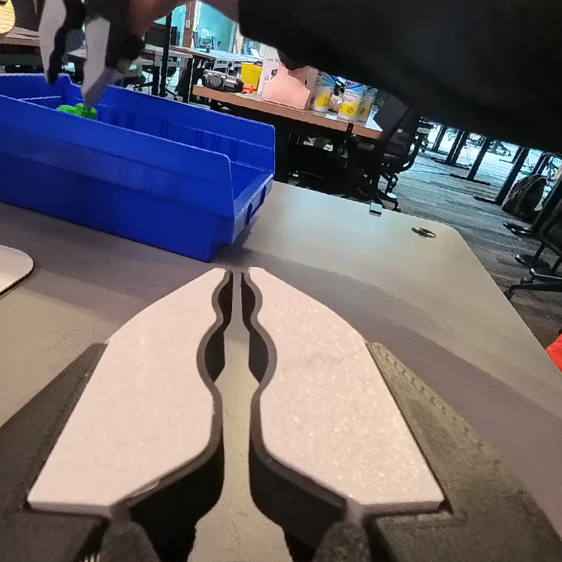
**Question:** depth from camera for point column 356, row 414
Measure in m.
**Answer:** Approximately 0.078m.

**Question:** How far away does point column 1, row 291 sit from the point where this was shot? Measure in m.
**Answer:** I'd say 0.273m.

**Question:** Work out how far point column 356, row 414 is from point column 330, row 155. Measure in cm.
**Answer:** roughly 232.8cm

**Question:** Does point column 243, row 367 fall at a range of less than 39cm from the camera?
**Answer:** yes

